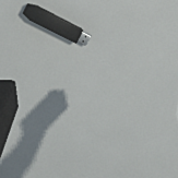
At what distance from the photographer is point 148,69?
23.6 centimetres

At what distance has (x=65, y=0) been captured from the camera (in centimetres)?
21.0

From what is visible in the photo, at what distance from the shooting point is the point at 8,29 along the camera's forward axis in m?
0.211

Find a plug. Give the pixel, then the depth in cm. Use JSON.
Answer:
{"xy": [56, 24], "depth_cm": 20.7}

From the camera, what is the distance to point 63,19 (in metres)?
0.212

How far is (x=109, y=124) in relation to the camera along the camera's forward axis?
246mm

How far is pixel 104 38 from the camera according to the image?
0.732ft

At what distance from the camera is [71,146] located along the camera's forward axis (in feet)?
0.811
